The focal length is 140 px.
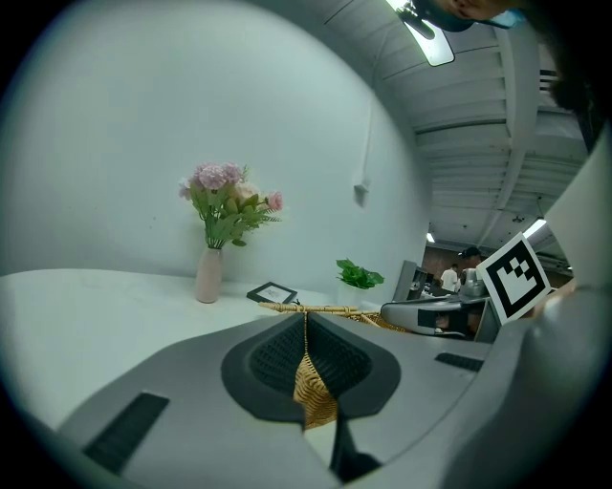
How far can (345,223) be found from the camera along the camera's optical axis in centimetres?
74.3

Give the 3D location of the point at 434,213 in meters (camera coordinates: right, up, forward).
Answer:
(3.619, 0.840, 3.263)

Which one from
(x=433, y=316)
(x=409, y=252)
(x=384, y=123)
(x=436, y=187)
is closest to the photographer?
(x=433, y=316)

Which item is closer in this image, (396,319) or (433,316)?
(433,316)

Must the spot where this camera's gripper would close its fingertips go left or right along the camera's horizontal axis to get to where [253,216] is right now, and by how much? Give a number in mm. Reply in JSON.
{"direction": "left", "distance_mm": 125}

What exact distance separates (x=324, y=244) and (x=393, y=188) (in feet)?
2.779

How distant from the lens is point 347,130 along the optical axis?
2.209 feet

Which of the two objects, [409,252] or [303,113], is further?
[409,252]

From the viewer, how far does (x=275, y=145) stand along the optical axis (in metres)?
0.478

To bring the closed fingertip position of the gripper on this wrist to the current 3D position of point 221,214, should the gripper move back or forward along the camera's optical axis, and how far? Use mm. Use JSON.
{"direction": "forward", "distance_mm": 167}

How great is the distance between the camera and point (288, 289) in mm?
524

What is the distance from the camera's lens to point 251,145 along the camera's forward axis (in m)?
0.431

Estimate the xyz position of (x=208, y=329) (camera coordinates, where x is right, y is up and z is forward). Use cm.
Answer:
(-18.0, -16.1, 21.4)

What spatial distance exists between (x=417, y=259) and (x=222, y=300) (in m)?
2.252

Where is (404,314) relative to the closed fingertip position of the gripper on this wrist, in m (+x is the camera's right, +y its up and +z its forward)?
(0.108, -0.032, 0.031)

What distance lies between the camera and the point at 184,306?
24.3 centimetres

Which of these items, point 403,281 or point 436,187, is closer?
point 403,281

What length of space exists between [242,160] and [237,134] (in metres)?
0.101

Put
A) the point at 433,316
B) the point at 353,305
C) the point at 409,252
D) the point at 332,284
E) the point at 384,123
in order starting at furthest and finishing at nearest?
1. the point at 409,252
2. the point at 384,123
3. the point at 332,284
4. the point at 353,305
5. the point at 433,316

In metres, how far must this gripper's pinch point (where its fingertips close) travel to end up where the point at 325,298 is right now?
0.491

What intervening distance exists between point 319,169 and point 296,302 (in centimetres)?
55.5

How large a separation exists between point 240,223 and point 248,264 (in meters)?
0.220

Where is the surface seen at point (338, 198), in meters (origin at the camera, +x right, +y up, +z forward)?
(0.156, 0.223, 0.689)

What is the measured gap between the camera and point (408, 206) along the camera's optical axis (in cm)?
128.9

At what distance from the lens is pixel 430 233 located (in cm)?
434.4

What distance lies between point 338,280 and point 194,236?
68.3 centimetres

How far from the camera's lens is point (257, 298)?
385 mm
